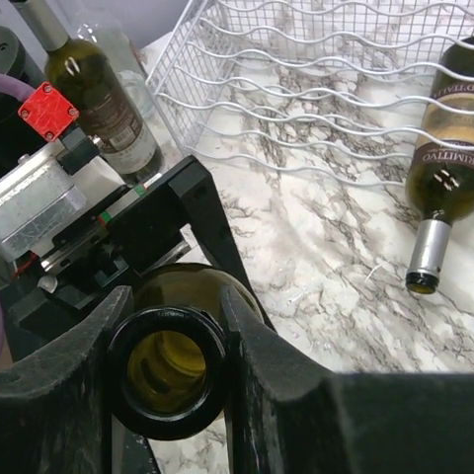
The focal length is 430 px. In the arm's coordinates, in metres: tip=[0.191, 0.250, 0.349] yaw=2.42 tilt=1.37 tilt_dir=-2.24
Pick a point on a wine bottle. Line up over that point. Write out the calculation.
Wine bottle: at (166, 364)
Spot straight below the gripper: (282, 408)
Offset right in the image ≈ 0.001 m
Offset up in the image ≈ -0.027 m (measured in the arm's xy plane; from this camera angle, the point appears above the landing spot)
Image right, in the arm's axes = (cos(yaw), sin(yaw)) = (cos(2.42), sin(2.42)) = (-0.751, 0.661)
Image up, in the arm's axes = (-sin(yaw), cos(yaw)) = (-0.661, -0.751)
Move = offset right * image right + offset up * image up = 0.001 * (-0.751, 0.661) + (-0.027) * (-0.661, -0.751) = (0.017, 0.021) m
Target = tip + move = (0.191, 0.250) + (0.017, 0.021) = (0.208, 0.271) m
Distance to move = sqrt(0.017^2 + 0.021^2) = 0.027 m
Lined up to begin with (within 0.02 m)? 0.027 >= 0.02, so no
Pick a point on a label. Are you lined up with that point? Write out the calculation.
Label: at (109, 120)
Spot straight below the gripper: (282, 408)
Offset right in the image ≈ -0.152 m
Offset up in the image ≈ 0.299 m
Image right, in the arm's axes = (cos(yaw), sin(yaw)) = (cos(2.42), sin(2.42)) = (-0.751, 0.661)
Image up, in the arm's axes = (-sin(yaw), cos(yaw)) = (-0.661, -0.751)
Move = offset right * image right + offset up * image up = -0.152 * (-0.751, 0.661) + 0.299 * (-0.661, -0.751) = (-0.083, -0.325) m
Target = tip + move = (0.191, 0.250) + (-0.083, -0.325) = (0.108, -0.075) m
Distance to move = sqrt((-0.083)^2 + (-0.325)^2) = 0.335 m
Lined up (within 0.02 m)? 0.335 >= 0.02, so no
